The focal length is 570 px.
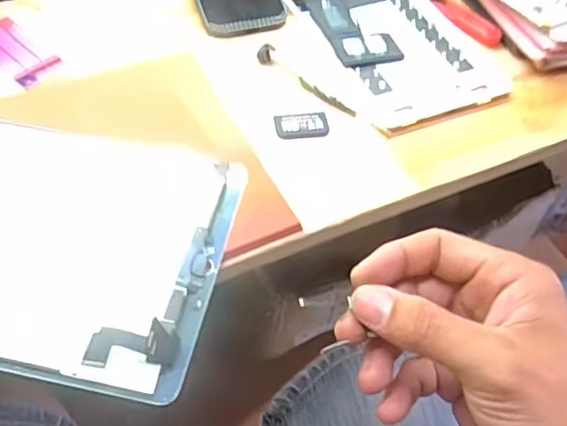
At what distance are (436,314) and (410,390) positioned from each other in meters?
0.051

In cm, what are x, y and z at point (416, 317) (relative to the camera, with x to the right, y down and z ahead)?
(5.4, 4.3, 23.4)

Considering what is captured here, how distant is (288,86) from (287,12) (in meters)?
0.092

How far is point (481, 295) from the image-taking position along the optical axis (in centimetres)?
25.3

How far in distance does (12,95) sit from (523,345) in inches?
14.87

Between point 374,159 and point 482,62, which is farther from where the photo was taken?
point 482,62

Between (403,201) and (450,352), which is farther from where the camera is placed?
(403,201)

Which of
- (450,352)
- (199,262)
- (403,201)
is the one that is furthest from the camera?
(403,201)

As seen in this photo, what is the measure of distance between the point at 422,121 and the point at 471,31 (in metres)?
0.119

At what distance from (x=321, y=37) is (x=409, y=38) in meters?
0.076

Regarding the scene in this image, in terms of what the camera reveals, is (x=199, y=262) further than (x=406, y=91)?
No

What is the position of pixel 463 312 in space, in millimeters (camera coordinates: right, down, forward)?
(83, 46, 264)

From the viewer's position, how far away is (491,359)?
0.719 feet

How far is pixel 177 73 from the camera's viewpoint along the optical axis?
17.61 inches

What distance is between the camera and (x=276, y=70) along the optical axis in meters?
0.448

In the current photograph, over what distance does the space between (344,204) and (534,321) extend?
0.558ft

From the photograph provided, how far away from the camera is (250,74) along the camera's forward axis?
0.446 meters

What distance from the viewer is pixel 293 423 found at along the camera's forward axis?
1.589 feet

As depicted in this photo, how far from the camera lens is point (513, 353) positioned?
22.1 cm

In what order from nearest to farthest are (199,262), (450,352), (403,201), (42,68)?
1. (450,352)
2. (199,262)
3. (403,201)
4. (42,68)

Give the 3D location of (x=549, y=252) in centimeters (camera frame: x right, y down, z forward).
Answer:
(46.3, 6.9, 99.8)

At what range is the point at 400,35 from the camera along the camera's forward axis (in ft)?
1.590

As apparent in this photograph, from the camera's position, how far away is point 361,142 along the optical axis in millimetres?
420
